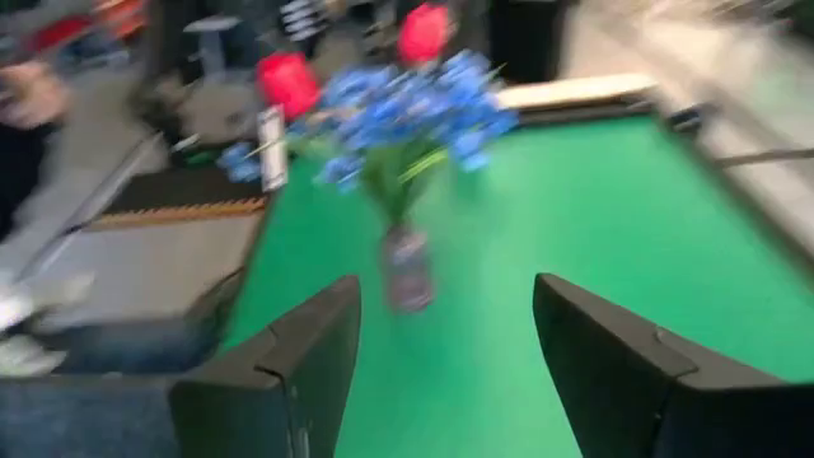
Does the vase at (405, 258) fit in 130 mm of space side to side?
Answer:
yes
